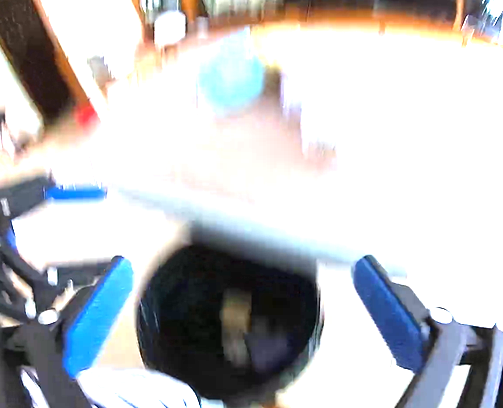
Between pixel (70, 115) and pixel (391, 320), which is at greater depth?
pixel (70, 115)
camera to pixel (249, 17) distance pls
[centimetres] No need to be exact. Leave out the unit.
162
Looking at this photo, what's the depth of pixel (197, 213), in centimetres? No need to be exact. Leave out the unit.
22
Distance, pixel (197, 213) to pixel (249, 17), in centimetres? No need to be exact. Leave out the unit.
194
